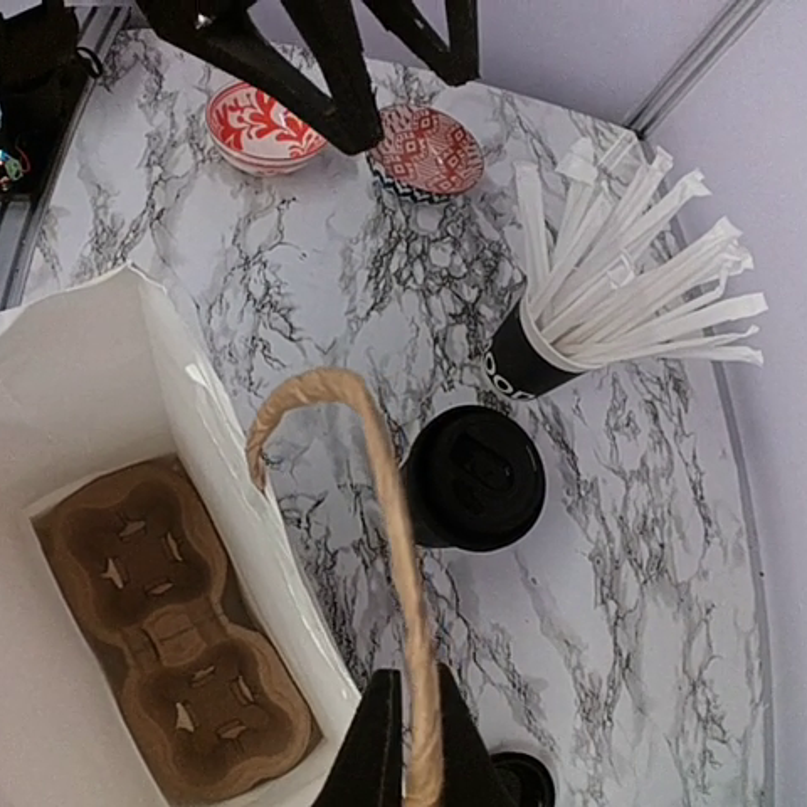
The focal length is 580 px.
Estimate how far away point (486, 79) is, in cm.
69.8
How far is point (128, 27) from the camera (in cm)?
53.2
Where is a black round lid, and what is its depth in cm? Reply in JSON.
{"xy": [483, 478], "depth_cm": 33.0}
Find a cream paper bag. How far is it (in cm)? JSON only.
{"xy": [27, 402], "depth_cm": 18.1}
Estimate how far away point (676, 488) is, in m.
0.53
